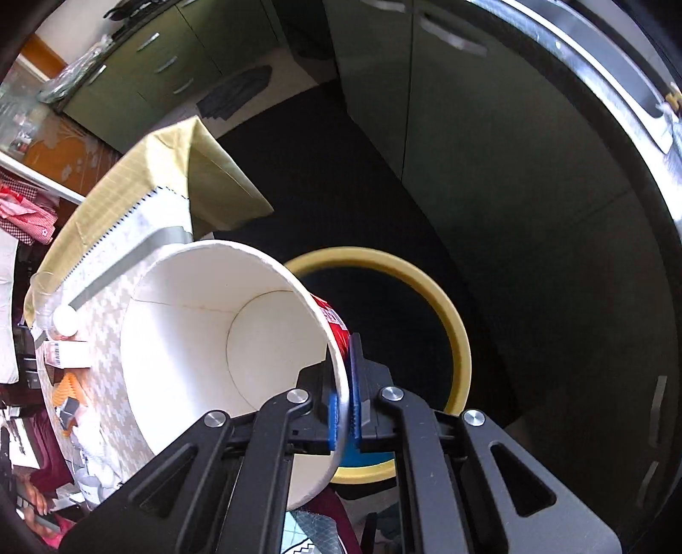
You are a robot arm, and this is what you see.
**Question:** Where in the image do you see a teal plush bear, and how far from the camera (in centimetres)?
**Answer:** Can't see any teal plush bear

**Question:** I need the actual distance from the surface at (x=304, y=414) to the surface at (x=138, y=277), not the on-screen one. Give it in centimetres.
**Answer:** Approx. 26.0 centimetres

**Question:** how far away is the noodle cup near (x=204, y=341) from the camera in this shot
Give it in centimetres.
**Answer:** Approx. 16.8 centimetres

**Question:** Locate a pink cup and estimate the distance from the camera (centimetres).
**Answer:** Not visible

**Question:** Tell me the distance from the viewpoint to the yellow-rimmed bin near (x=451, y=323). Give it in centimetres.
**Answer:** Approx. 21.3 centimetres

